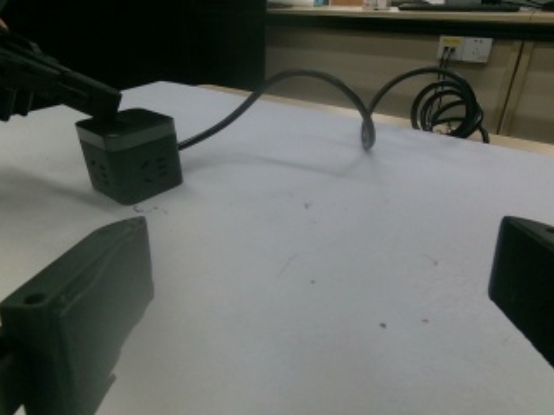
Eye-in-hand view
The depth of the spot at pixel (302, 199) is 296 mm.
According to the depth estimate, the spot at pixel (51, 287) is 63 mm from the camera.
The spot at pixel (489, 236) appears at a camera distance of 246 mm.
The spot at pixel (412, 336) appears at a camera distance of 178 mm.
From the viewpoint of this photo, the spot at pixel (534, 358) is 164 mm away.
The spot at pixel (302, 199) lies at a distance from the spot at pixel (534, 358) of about 179 mm.
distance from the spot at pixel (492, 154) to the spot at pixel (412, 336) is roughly 259 mm
